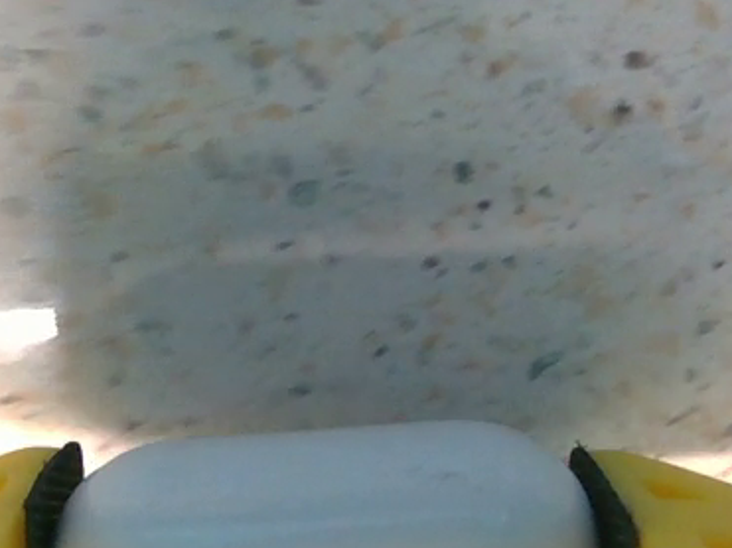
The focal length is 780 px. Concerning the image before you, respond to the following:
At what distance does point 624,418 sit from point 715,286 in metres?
0.021

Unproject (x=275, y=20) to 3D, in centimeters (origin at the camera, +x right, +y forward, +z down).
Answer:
(-0.9, 7.7, -2.6)

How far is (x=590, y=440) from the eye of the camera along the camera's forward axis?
0.103 metres

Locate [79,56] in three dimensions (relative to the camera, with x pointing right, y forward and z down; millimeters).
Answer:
(-31, 79, -23)

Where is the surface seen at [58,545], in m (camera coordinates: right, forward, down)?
(-0.031, 0.079, 0.028)

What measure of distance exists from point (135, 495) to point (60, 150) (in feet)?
0.126

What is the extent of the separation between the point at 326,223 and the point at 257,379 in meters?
0.024

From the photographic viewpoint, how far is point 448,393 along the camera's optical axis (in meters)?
0.100

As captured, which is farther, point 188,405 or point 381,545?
point 188,405

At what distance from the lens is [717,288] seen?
0.303ft

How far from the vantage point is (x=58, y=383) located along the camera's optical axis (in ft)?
0.326

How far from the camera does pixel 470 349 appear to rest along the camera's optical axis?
97 millimetres

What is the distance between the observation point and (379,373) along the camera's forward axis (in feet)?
0.322

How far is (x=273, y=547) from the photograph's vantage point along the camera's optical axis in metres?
0.079

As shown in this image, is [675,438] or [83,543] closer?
[83,543]

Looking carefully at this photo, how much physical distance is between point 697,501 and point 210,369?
5.6cm

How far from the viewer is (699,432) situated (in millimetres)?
102

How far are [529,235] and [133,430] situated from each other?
0.188ft

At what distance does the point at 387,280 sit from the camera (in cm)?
9.2
